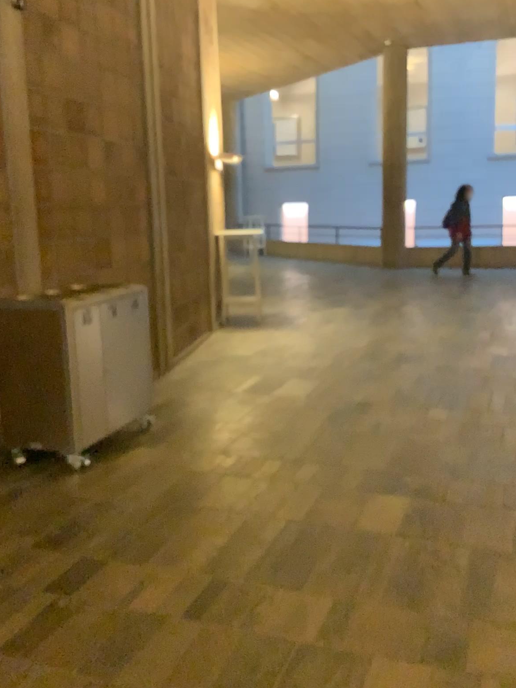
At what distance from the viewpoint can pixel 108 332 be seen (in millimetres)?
4619

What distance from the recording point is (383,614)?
8.90 feet

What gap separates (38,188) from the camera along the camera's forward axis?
15.3 feet

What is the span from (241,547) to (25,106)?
3037 mm

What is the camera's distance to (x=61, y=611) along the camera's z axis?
2.81 metres

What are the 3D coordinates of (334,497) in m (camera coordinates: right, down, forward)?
(0.39, 0.80, 3.76)

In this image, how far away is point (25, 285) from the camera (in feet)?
15.0

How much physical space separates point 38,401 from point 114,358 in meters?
0.59

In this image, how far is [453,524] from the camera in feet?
11.2

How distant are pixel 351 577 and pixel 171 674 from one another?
2.86 feet

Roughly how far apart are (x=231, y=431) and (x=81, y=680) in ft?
8.16

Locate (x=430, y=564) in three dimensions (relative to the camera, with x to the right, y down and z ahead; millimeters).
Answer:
(727, 927, 3066)

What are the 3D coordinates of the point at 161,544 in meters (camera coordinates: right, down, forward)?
(-0.44, 0.91, 3.31)

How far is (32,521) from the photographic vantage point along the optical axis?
360cm

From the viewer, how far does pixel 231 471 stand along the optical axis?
4.15 metres

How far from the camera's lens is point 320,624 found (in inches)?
105
